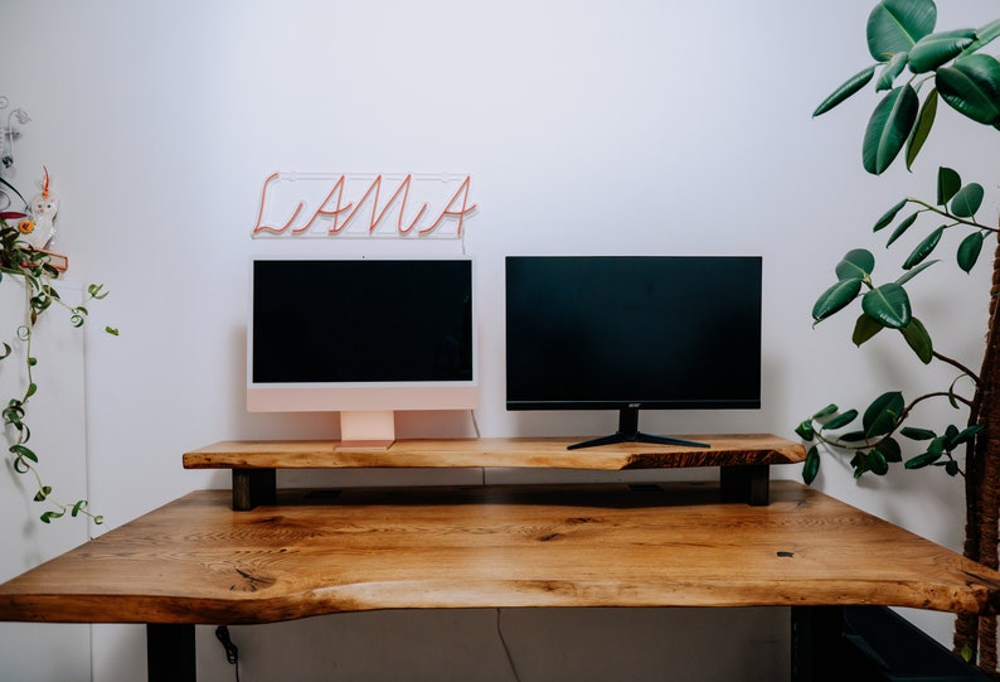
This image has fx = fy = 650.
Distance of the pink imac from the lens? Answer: roughly 158 cm
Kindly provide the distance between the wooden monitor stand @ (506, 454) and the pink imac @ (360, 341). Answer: roughly 45 cm
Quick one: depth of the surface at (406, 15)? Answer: roughly 174 cm
